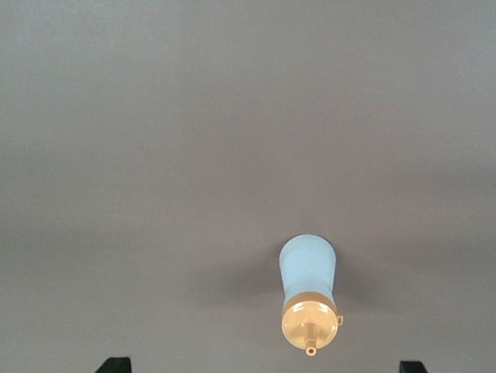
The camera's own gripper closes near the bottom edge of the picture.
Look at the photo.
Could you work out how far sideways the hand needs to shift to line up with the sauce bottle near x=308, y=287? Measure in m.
right by 0.023 meters
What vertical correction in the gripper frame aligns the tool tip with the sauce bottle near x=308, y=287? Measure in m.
down by 0.055 meters
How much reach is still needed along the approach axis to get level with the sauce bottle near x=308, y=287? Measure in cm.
28.1 centimeters
